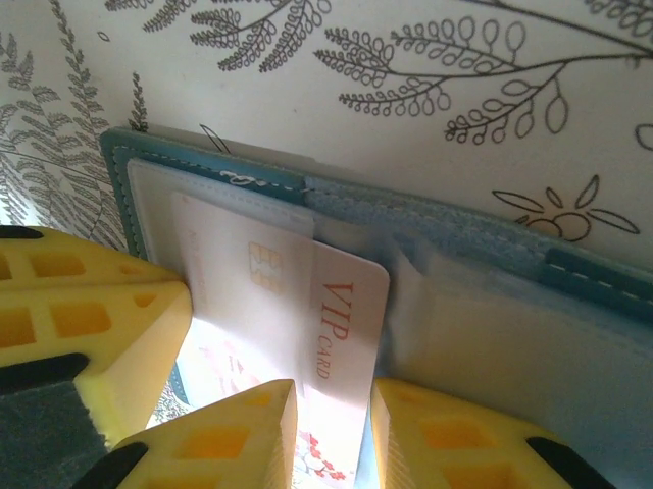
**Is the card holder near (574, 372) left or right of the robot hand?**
right

